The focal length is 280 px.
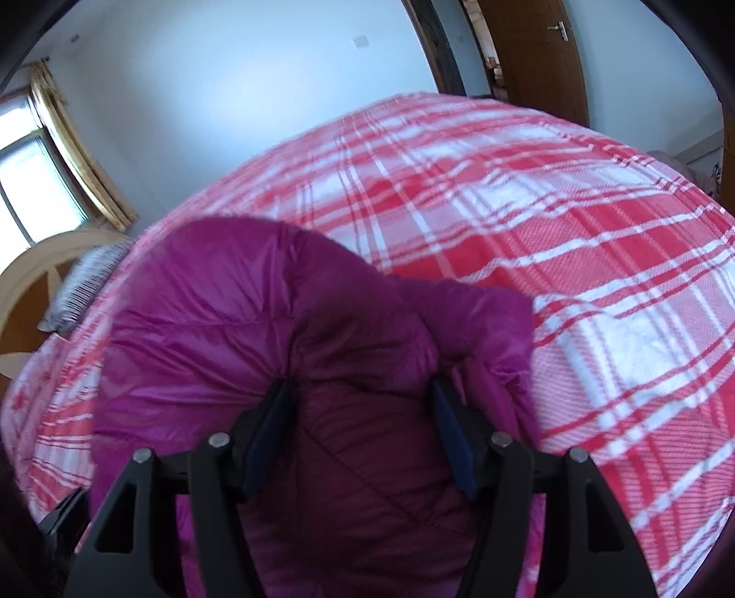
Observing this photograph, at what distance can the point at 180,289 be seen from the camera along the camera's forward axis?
5.27 inches

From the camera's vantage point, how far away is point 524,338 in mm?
122

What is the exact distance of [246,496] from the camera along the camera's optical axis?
0.061m

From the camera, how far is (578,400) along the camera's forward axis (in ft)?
0.323

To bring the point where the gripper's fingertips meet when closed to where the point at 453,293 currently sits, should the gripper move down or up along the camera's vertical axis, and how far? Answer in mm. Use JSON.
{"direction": "up", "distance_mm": 48}

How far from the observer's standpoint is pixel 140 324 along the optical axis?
131 millimetres

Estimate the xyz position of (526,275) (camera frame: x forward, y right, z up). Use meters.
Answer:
(0.157, 0.108, 0.025)

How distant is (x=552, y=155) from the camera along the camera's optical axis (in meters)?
0.247

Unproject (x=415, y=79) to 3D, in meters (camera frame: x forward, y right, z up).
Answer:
(1.545, 0.428, 1.773)

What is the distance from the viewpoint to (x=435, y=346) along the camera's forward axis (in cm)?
13.1

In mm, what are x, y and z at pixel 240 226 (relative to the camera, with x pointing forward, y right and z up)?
(144, -67, 50)

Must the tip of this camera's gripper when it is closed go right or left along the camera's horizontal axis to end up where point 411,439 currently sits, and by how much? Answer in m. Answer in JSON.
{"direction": "right", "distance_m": 0.022}

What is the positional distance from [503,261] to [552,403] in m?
0.103

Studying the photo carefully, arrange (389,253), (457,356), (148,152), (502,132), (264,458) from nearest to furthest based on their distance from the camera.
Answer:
(264,458) < (457,356) < (389,253) < (502,132) < (148,152)

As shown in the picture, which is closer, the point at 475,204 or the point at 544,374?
the point at 544,374

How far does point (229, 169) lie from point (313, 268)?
226.0cm

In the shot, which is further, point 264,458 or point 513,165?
point 513,165

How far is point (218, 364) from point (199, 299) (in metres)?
0.037

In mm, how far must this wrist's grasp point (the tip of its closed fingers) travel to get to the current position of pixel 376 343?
24

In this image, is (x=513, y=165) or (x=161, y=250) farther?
(x=513, y=165)

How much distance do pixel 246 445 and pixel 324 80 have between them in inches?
88.08

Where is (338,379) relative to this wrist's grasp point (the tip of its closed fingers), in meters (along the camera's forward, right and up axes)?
(0.001, -0.011, 0.006)

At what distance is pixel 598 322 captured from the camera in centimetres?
11.3

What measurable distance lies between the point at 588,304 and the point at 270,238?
0.187 metres

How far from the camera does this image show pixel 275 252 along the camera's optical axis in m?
0.143

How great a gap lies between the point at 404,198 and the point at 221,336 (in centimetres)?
23.1

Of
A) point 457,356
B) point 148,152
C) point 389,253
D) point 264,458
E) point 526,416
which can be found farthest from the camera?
point 148,152
